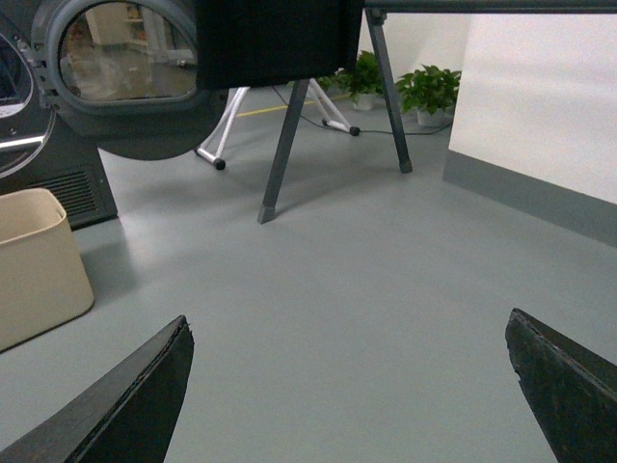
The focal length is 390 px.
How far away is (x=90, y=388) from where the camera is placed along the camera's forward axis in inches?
2.82

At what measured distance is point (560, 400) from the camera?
0.081 m

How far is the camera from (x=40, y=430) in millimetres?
63

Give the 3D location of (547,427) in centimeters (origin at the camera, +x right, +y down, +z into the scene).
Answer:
(5.3, 4.3, 8.5)

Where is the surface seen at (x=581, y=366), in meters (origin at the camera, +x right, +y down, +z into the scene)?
(0.054, 0.026, 0.076)

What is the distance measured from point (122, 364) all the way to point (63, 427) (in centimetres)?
1.5

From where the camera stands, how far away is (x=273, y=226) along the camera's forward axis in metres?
1.193

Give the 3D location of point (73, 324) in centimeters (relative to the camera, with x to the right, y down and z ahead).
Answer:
(-53.4, 20.1, 86.4)

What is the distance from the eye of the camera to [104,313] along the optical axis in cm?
89.0

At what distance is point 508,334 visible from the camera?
100 millimetres

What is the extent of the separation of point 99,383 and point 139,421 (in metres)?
0.011

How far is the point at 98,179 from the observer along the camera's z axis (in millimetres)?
1161

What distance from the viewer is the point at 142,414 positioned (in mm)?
75

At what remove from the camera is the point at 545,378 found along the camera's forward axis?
0.278 ft
